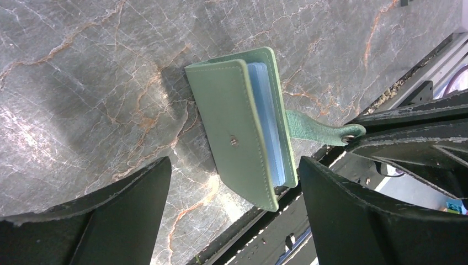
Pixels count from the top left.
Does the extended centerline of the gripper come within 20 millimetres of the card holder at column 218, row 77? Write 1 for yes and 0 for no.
0
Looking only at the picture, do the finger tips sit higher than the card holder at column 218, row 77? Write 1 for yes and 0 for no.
0.
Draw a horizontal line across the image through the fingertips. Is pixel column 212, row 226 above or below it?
In the image, pixel column 212, row 226 is below the fingertips.
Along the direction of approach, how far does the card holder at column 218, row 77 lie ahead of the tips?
43 millimetres ahead.
